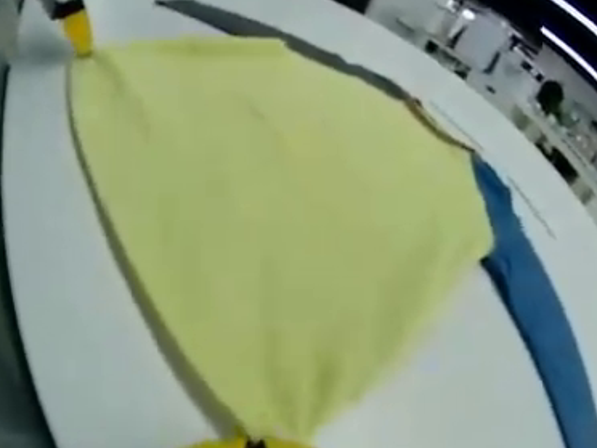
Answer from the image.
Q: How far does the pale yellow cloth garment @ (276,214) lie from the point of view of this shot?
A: 19.1 cm
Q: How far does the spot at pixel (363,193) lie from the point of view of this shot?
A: 23.9 cm
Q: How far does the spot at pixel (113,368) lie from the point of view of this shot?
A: 10.7 cm
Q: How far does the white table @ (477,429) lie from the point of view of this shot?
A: 14.1 cm
